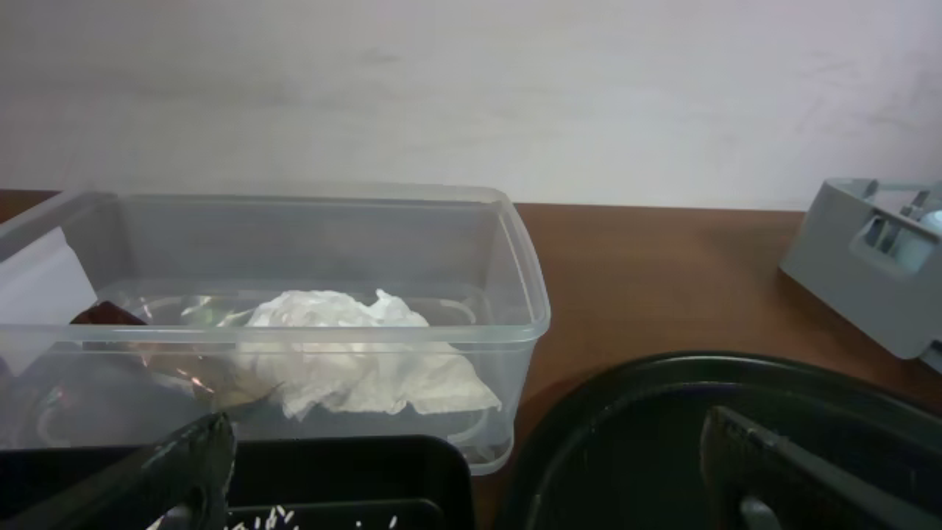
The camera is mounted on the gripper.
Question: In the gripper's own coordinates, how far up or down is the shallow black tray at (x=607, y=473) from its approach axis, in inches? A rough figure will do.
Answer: It's 6 inches down.

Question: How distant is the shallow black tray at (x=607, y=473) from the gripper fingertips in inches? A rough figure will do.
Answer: I estimate 9 inches.

